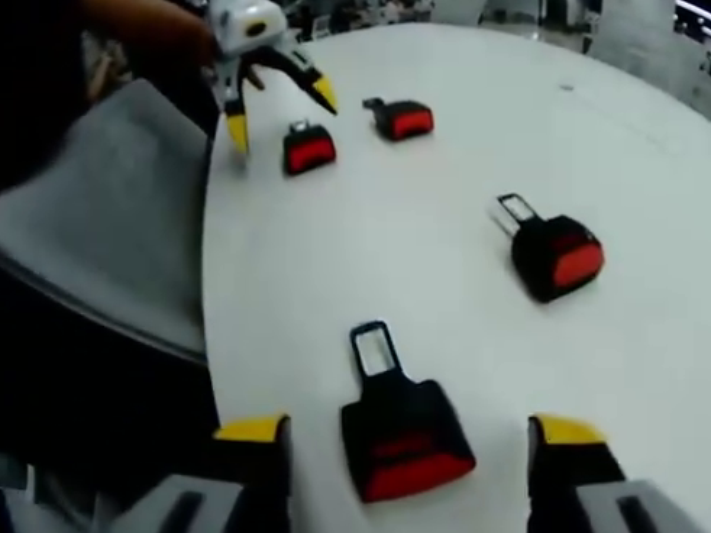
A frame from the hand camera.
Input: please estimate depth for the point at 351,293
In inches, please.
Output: ~7.4 inches
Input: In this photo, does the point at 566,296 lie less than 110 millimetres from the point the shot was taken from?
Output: no
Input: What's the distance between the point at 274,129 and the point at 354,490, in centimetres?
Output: ~43.9 centimetres
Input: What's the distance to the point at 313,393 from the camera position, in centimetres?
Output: ~15.0 centimetres
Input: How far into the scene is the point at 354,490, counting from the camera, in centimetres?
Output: ~11.4 centimetres
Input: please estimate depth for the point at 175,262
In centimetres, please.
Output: ~24.7 centimetres
